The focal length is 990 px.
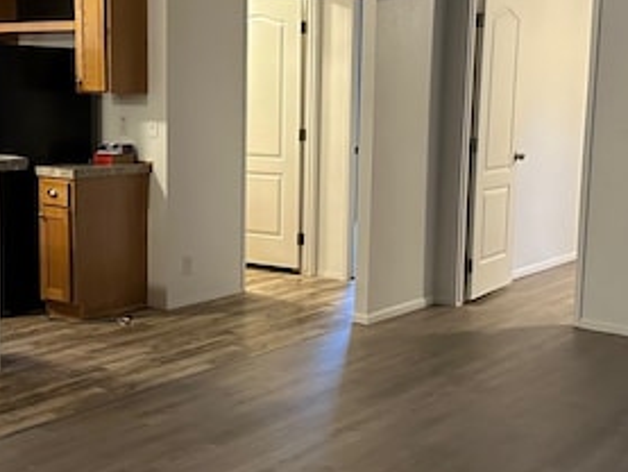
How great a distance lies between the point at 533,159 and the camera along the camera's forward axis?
7577 millimetres

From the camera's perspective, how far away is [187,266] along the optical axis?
20.5ft

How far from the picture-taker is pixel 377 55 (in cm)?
580

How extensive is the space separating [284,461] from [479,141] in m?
3.27

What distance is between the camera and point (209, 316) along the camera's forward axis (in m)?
6.02

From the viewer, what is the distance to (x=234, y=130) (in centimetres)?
642

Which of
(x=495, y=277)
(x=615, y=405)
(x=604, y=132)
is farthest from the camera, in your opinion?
(x=495, y=277)

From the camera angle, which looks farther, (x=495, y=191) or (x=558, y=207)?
(x=558, y=207)

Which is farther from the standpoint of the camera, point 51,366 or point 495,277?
point 495,277

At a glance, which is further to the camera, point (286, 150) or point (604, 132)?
point (286, 150)

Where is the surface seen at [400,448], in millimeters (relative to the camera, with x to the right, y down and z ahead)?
(337, 833, 3946)

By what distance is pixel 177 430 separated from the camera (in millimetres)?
4061

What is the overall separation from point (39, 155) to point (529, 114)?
11.7 ft

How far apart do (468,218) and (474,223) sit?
0.26ft

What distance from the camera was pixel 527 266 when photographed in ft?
25.3

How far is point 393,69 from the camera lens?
5.94m

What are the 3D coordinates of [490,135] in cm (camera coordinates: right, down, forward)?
(116, -67, 659)

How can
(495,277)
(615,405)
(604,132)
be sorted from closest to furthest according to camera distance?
1. (615,405)
2. (604,132)
3. (495,277)

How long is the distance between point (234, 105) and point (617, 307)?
2656mm

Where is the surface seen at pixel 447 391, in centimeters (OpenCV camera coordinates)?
(62, 73, 470)

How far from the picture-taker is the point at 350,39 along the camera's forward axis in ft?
23.3

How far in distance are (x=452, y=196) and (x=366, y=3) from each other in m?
1.42

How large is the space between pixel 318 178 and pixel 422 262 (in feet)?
4.07
